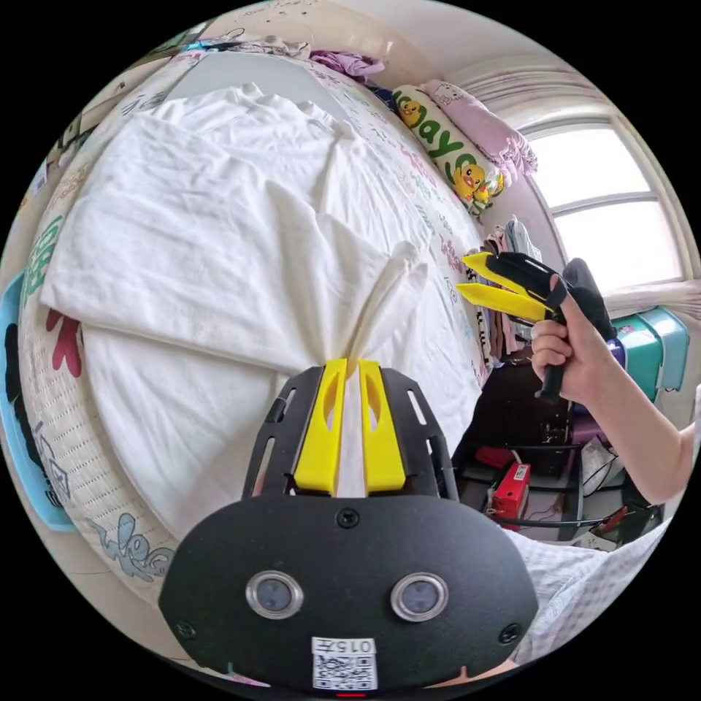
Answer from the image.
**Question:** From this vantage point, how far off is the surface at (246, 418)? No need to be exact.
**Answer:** I'd say 5 inches.

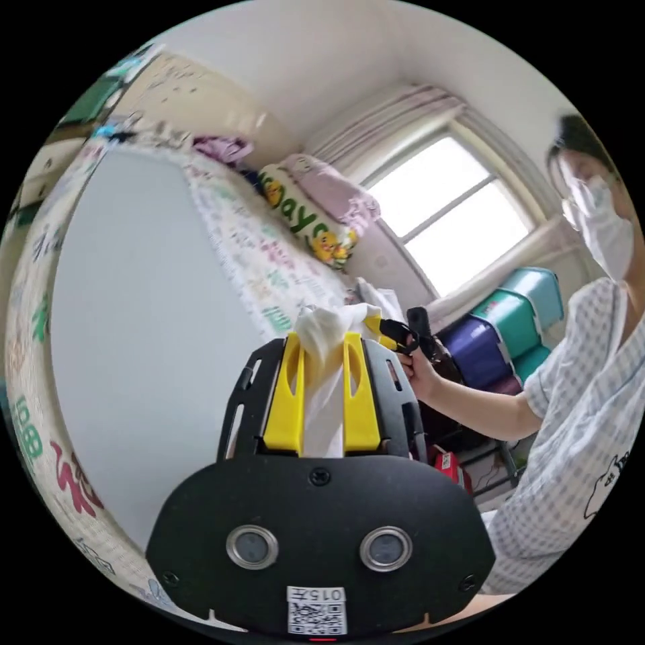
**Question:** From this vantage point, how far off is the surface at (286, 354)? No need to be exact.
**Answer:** I'd say 4 inches.

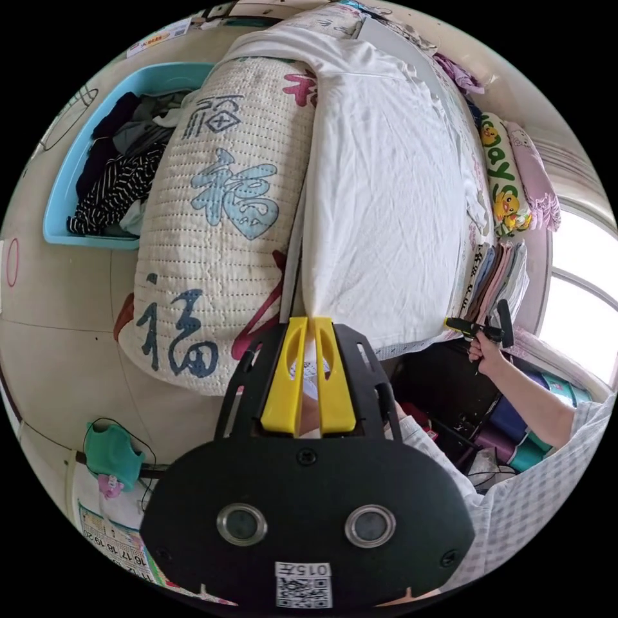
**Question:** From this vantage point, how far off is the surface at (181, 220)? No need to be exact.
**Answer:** I'd say 4 inches.

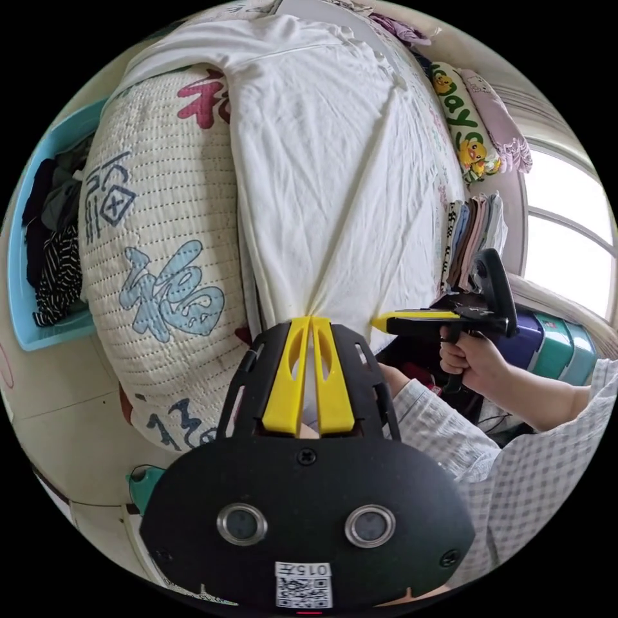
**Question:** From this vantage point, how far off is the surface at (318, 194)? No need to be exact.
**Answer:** I'd say 6 inches.

